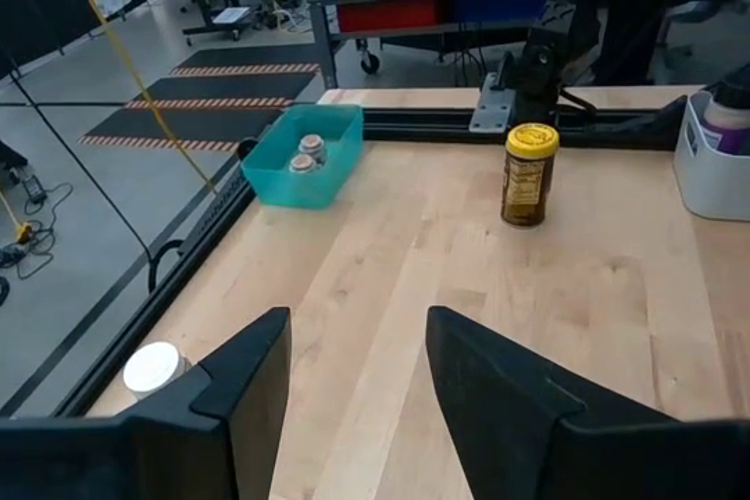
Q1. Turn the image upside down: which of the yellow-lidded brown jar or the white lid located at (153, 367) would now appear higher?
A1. the white lid

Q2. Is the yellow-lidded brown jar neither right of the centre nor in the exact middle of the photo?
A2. no

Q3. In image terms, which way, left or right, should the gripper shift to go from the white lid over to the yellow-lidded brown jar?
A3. right

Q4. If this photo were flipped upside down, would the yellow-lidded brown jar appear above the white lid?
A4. no

